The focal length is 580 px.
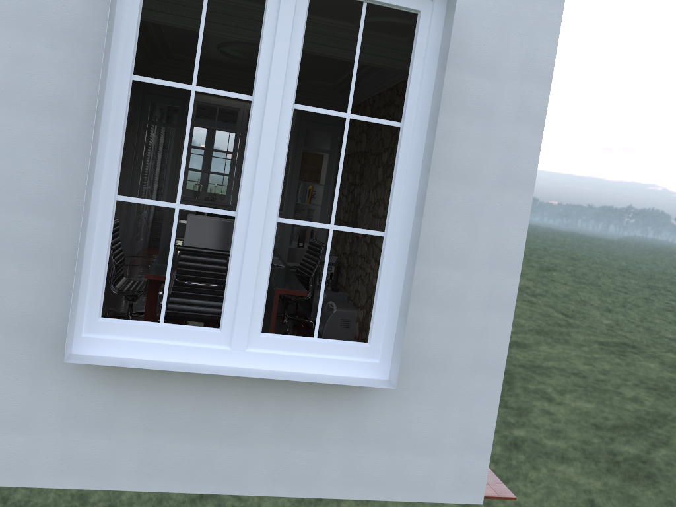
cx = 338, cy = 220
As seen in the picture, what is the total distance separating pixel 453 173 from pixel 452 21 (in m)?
0.77

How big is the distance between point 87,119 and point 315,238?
19.9ft

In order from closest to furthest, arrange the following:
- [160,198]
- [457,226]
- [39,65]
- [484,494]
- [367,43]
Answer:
[39,65]
[457,226]
[484,494]
[367,43]
[160,198]

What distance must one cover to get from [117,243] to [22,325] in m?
2.92

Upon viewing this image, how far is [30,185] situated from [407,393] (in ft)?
6.95

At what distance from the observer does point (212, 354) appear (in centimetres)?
275

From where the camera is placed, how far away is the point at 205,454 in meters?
2.92

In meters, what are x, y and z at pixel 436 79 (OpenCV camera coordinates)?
(0.48, -0.69, 2.86)

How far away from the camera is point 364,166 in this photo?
6.91 m

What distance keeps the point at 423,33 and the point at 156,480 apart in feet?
8.39

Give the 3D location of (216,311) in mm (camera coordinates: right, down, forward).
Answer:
(-946, 708, 4540)

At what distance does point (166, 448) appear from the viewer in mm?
2874

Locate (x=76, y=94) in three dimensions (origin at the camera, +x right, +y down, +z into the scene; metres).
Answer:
(-1.20, -0.58, 2.68)

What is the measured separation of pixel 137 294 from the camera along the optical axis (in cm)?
524

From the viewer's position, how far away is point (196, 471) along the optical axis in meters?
2.91

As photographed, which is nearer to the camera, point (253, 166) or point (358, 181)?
point (253, 166)

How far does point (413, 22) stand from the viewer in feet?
15.1

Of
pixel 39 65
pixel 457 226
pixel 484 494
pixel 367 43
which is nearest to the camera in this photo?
pixel 39 65

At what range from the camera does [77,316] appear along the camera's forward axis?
262cm

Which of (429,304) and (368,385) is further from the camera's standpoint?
(429,304)

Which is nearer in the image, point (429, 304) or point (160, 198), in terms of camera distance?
point (429, 304)

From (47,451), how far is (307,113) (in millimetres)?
6248

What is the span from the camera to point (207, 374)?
9.48 feet
